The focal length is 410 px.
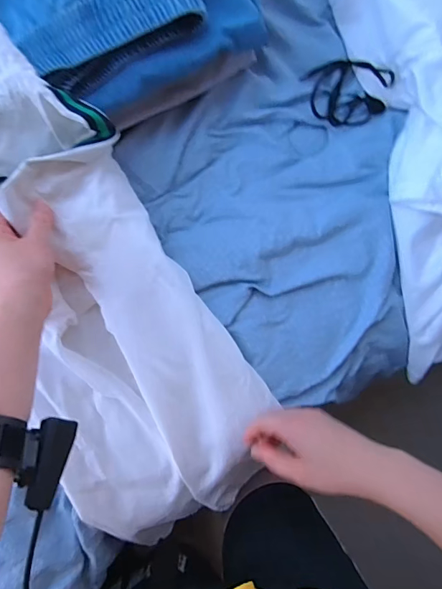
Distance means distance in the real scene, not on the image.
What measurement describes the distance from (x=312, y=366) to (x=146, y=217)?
26.9 cm

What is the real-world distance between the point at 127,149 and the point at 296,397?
14.31 inches

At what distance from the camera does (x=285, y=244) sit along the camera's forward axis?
49.3cm

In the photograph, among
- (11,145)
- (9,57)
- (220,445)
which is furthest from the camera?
(220,445)

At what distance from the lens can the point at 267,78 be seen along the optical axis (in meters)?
0.51

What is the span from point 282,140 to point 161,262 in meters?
0.23

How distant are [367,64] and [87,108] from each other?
0.36 m

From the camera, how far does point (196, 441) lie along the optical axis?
47.2cm

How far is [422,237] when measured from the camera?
0.51 metres

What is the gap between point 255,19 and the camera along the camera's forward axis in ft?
1.41

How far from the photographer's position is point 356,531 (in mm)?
625

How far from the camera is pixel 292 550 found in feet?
2.12

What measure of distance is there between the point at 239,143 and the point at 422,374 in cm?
39.6

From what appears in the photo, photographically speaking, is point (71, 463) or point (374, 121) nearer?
point (71, 463)

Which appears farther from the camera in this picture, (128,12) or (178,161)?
(178,161)

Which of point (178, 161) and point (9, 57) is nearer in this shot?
point (9, 57)

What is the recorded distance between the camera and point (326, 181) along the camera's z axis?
518mm

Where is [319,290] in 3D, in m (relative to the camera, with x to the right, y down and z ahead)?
(0.120, -0.005, 0.517)

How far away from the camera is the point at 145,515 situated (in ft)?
1.58

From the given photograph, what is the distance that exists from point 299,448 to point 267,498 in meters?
0.40

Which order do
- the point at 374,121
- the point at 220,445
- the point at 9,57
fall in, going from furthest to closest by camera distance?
the point at 374,121 → the point at 220,445 → the point at 9,57

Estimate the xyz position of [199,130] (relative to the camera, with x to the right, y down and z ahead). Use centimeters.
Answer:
(-2.9, -20.1, 49.8)

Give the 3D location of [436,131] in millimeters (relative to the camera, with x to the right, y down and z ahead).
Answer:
(238, -181, 470)
